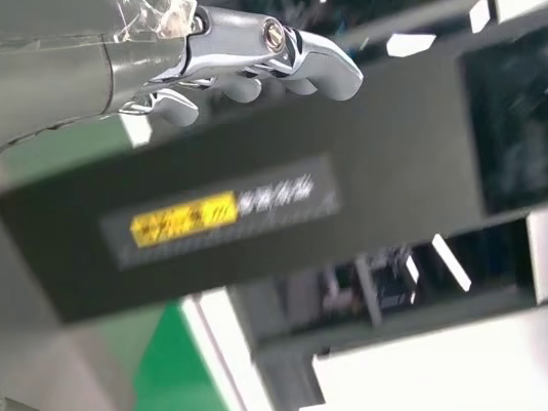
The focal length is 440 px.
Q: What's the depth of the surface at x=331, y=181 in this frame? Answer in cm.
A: 34.3
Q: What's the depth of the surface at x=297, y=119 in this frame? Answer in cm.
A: 32.5
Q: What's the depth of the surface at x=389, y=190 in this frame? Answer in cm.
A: 34.5
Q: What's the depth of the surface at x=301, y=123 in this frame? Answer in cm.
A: 32.6
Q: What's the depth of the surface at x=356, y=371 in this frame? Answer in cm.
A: 281.1
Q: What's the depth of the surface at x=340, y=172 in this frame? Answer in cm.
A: 34.0
